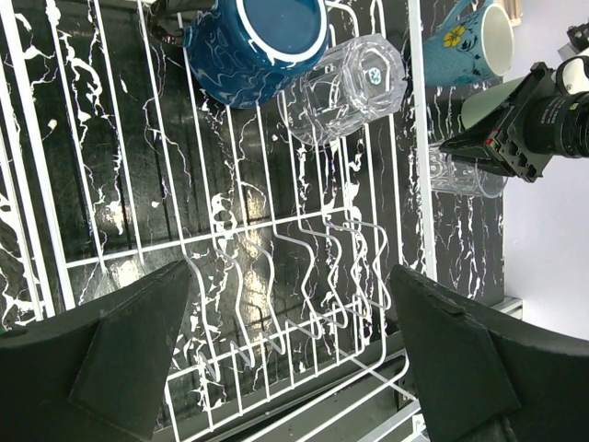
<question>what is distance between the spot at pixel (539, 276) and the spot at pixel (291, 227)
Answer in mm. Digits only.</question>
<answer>592</answer>
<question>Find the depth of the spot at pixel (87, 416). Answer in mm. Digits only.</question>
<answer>75</answer>
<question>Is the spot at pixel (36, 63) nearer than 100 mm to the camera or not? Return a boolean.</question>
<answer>false</answer>
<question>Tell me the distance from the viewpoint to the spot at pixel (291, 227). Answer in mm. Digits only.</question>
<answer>381</answer>
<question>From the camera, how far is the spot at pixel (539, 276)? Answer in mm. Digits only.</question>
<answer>703</answer>
